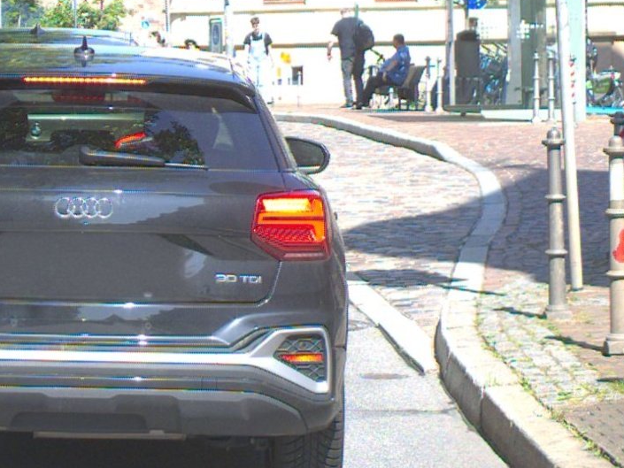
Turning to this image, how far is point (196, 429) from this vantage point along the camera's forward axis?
375 inches

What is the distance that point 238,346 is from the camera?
9.49 m

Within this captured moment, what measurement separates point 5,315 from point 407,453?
268cm

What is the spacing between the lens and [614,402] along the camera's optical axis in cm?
1158

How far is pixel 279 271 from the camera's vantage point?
31.4ft

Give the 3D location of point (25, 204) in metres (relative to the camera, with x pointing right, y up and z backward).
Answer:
(-0.90, 0.09, -9.55)

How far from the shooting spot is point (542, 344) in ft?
44.6

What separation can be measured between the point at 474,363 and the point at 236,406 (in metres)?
4.23

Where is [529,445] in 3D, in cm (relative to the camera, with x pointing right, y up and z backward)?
(81, -78, -1141)

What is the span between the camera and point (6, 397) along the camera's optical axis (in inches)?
370

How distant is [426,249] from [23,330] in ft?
37.5

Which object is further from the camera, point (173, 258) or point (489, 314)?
point (489, 314)

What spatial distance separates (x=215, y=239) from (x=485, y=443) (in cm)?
280

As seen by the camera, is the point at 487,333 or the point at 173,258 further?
the point at 487,333

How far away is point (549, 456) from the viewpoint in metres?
11.0

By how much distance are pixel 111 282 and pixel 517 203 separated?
1595cm

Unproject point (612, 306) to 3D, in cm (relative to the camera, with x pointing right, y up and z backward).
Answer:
(150, -36, -1531)

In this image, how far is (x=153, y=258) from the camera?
31.7 feet

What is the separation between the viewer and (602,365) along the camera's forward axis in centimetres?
1268

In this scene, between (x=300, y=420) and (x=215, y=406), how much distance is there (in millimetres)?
270
